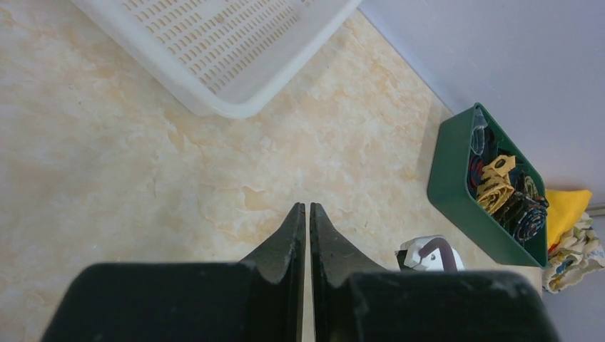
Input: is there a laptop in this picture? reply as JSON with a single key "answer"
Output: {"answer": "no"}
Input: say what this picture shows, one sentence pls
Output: A black gripper is over a beige marbled surface, with a white slotted basket at the top and a green bin of cables on the right.
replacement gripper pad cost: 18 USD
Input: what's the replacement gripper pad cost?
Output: The replacement gripper pad costs 18 USD.
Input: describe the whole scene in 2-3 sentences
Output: The view looks down on a beige, stone-patterned surface, with dark gripper fingers coming in from the bottom. A white basket with a slotted base is partly visible at the top, and a dark green bin holding black and yellow cable-like items is on the right. A small white and dark object sits near the gripper, and something yellow and a patterned cloth-like item are at the right edge.
Input: Check whether the distance from the camera to the white basket at 236,107 is below 0.2 m.
Output: no
